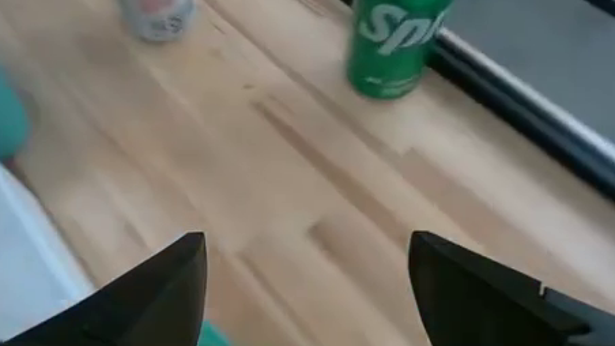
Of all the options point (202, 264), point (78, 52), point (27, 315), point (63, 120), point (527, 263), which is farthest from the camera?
point (78, 52)

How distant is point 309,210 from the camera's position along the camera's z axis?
1.099ft

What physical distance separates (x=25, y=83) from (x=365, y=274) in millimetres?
339

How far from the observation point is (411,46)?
12.32 inches

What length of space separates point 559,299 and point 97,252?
0.314 metres

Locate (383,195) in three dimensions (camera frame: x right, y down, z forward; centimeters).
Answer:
(5.7, 1.7, 34.2)

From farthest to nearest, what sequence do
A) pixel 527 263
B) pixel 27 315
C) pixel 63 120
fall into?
pixel 63 120
pixel 527 263
pixel 27 315

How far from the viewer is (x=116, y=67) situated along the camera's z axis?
388mm

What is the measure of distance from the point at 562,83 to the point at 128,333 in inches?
63.53

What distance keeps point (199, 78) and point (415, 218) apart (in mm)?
217

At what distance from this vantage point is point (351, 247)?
1.063ft

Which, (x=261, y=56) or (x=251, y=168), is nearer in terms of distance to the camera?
(x=251, y=168)

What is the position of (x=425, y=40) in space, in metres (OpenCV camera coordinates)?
(0.080, -0.091, 0.311)

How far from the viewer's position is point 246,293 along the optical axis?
0.307 metres

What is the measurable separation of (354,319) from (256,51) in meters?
0.243

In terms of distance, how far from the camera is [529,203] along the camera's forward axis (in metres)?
0.342

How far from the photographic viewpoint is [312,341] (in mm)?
295

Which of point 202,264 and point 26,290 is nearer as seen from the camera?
point 202,264

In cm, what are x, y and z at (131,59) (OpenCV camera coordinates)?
(-16.1, -10.4, 39.2)

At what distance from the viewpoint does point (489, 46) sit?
1.475 meters

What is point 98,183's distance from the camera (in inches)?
13.36

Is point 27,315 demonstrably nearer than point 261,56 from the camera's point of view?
Yes

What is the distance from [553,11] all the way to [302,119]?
1.523 meters
